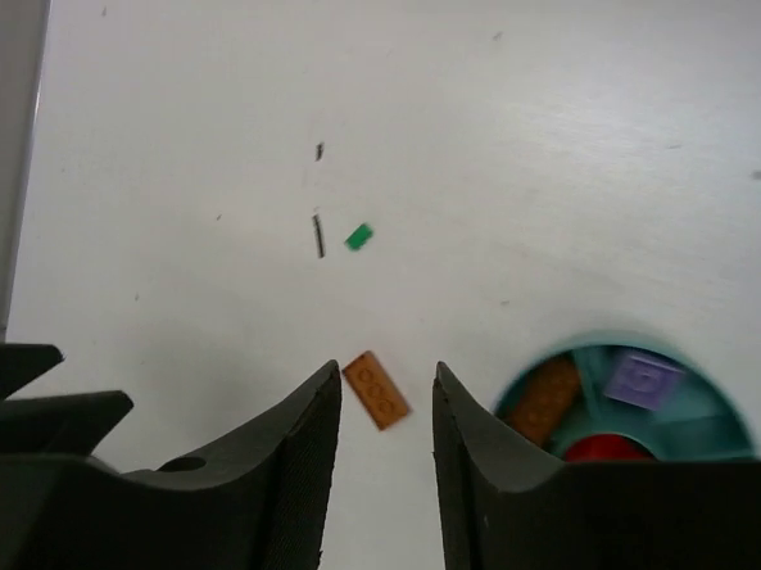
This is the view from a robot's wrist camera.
For alignment with the purple brick, the direction of travel is right.
To be level with the purple brick, the gripper must still advance 76 millimetres.
